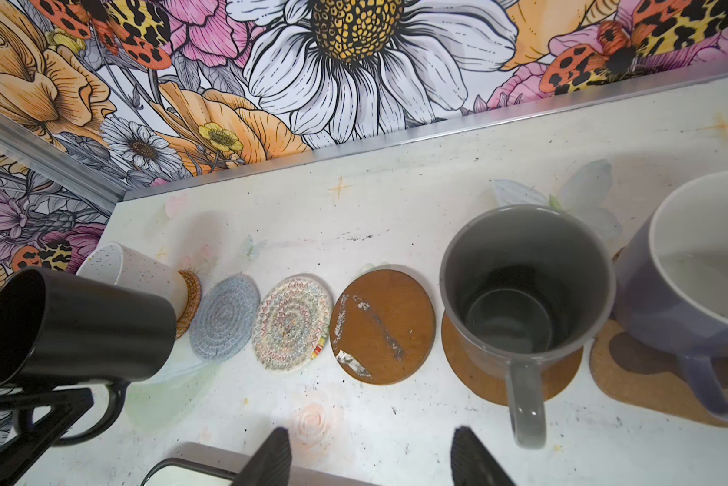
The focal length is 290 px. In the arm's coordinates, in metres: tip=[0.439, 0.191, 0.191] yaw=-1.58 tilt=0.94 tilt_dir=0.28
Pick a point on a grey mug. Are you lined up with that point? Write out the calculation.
Grey mug: at (556, 285)
Where the gripper would land if it went straight down: (444, 426)
Error right in the image ≈ 0.093 m
Error up in the image ≈ 0.083 m
Image right, in the arm's axes = (cos(yaw), sin(yaw)) = (cos(-1.58), sin(-1.58)) = (-0.009, -1.000)
Image up, in the arm's axes = (-sin(yaw), cos(yaw)) = (1.000, -0.009)
Move = error right × image right + error up × image up = 0.093 × (-0.009, -1.000) + 0.083 × (1.000, -0.009) = (0.082, -0.094) m
Goal = tip + move = (0.439, 0.191) + (0.082, -0.094) = (0.521, 0.097) m
Length of the move = √(0.082² + (-0.094)²) = 0.125 m
Lined up (within 0.02 m)? 0.125 ≥ 0.02, so no
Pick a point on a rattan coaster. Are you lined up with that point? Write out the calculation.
Rattan coaster: at (292, 316)
Where the gripper would land if it went straight down: (444, 426)
Error right in the image ≈ -0.160 m
Error up in the image ≈ 0.107 m
Image right, in the arm's axes = (cos(yaw), sin(yaw)) = (cos(-1.58), sin(-1.58)) = (-0.009, -1.000)
Image up, in the arm's axes = (-sin(yaw), cos(yaw)) = (1.000, -0.009)
Move = error right × image right + error up × image up = -0.160 × (-0.009, -1.000) + 0.107 × (1.000, -0.009) = (0.108, 0.159) m
Goal = tip + move = (0.439, 0.191) + (0.108, 0.159) = (0.547, 0.350) m
Length of the move = √(0.108² + 0.159²) = 0.192 m
Lined up (within 0.02 m)? 0.192 ≥ 0.02, so no
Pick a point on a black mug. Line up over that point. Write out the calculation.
Black mug: at (70, 329)
Where the gripper would land if it went straight down: (444, 426)
Error right in the image ≈ -0.229 m
Error up in the image ≈ 0.062 m
Image right, in the arm's axes = (cos(yaw), sin(yaw)) = (cos(-1.58), sin(-1.58)) = (-0.009, -1.000)
Image up, in the arm's axes = (-sin(yaw), cos(yaw)) = (1.000, -0.009)
Move = error right × image right + error up × image up = -0.229 × (-0.009, -1.000) + 0.062 × (1.000, -0.009) = (0.064, 0.228) m
Goal = tip + move = (0.439, 0.191) + (0.064, 0.228) = (0.503, 0.419) m
Length of the move = √(0.064² + 0.228²) = 0.237 m
Lined up before moving (within 0.02 m)? 0.237 ≥ 0.02, so no
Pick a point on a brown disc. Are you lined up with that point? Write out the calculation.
Brown disc: at (382, 327)
Where the gripper would land if it went straight down: (444, 426)
Error right in the image ≈ -0.050 m
Error up in the image ≈ 0.083 m
Image right, in the arm's axes = (cos(yaw), sin(yaw)) = (cos(-1.58), sin(-1.58)) = (-0.009, -1.000)
Image up, in the arm's axes = (-sin(yaw), cos(yaw)) = (1.000, -0.009)
Move = error right × image right + error up × image up = -0.050 × (-0.009, -1.000) + 0.083 × (1.000, -0.009) = (0.083, 0.049) m
Goal = tip + move = (0.439, 0.191) + (0.083, 0.049) = (0.522, 0.240) m
Length of the move = √(0.083² + 0.049²) = 0.096 m
Lined up (within 0.02 m)? 0.096 ≥ 0.02, so no
